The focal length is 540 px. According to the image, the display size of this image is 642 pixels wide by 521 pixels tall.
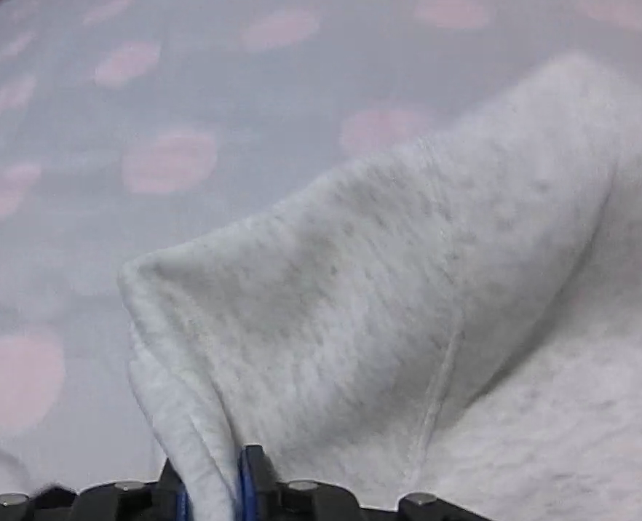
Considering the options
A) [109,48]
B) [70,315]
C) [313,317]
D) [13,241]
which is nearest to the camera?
[313,317]

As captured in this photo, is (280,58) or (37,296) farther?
(280,58)

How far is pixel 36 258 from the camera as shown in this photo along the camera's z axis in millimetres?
326

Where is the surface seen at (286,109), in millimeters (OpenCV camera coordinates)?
(-21, -106, 371)

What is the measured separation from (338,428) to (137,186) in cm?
25.8

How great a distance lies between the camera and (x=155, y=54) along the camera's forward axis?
1.556 feet

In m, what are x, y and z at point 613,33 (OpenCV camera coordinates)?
(0.253, -0.194, 0.381)

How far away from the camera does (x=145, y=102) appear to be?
0.419 meters

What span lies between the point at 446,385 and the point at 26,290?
27.2 cm

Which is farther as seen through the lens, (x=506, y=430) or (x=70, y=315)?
(x=70, y=315)

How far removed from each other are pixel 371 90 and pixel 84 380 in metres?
0.265

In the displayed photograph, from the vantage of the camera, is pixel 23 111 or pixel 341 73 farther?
pixel 23 111

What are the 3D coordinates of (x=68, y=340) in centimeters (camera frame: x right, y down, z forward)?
(-14.0, 4.3, 27.8)

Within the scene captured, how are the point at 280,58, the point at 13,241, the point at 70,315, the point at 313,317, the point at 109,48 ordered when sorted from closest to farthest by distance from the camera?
the point at 313,317, the point at 70,315, the point at 13,241, the point at 280,58, the point at 109,48

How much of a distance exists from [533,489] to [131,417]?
18.4 centimetres

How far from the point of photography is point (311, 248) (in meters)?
0.153

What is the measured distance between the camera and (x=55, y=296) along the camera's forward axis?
0.301 meters

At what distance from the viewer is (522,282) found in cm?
16.5

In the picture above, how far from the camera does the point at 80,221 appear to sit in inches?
13.36

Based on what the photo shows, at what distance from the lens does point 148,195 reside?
1.119ft

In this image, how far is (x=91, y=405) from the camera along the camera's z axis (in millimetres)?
249

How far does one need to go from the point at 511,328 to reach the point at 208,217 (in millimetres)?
207

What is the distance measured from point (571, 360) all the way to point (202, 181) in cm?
24.9
